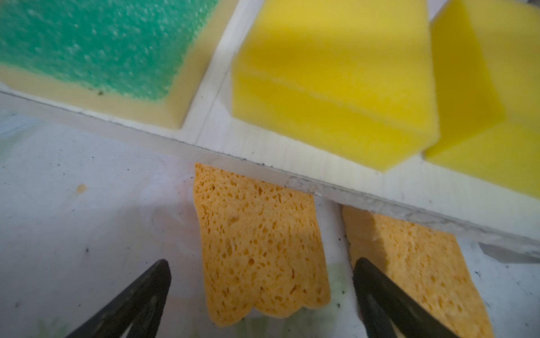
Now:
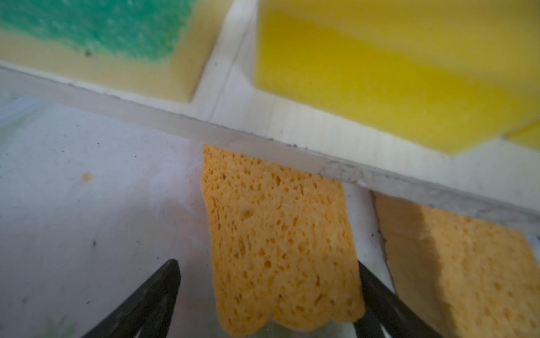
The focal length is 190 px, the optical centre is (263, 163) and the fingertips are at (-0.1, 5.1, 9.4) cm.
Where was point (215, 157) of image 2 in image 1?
[205, 171]
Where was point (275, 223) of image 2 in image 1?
[257, 226]
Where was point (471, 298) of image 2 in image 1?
[412, 289]
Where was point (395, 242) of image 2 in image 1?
[357, 245]
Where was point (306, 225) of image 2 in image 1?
[283, 228]
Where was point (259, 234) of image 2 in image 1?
[243, 236]
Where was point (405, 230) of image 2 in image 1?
[363, 234]
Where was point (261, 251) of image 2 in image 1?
[245, 251]
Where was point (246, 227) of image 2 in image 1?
[232, 231]
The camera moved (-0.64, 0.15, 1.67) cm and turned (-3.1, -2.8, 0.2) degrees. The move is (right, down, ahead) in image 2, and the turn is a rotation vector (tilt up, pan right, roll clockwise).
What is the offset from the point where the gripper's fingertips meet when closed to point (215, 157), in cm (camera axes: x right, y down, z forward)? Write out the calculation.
Match in image 1: (205, 171)
Lens distortion: small
With the camera's turn undone = (205, 171) rotated by (3.1, 2.8, -0.2) degrees = (215, 161)
Shift in y = 161 − 157 = 4 px, too small to triangulate
Depth ≈ 9.2 cm
Right of the camera = (x − centre x) × depth ÷ focal length = (215 − 263) × 9.2 ÷ 190 = -2.3 cm
Down from the camera = (y − centre y) × depth ÷ focal length = (157 − 163) × 9.2 ÷ 190 = -0.3 cm
Offset = (right, down, depth) − fingertips = (-2.3, -0.3, 9.2) − (-0.1, 5.1, 9.4) = (-2.2, -5.4, -0.2) cm
Is that point where the fingertips would close? no
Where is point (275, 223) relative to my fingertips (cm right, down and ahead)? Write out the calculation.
Match in image 1: (257, 226)
Lens distortion: small
With the camera's turn undone = (257, 226) rotated by (3.1, 2.8, -0.2) degrees = (267, 215)
Shift in x = 267 − 275 = -8 px, too small to triangulate
Depth ≈ 8.3 cm
Right of the camera = (x − centre x) × depth ÷ focal length = (275 − 263) × 8.3 ÷ 190 = 0.5 cm
Down from the camera = (y − centre y) × depth ÷ focal length = (223 − 163) × 8.3 ÷ 190 = 2.6 cm
Offset = (right, down, depth) − fingertips = (0.5, 2.6, 8.3) − (-0.1, 5.1, 9.4) = (0.6, -2.5, -1.1) cm
Is that point where the fingertips would close? no
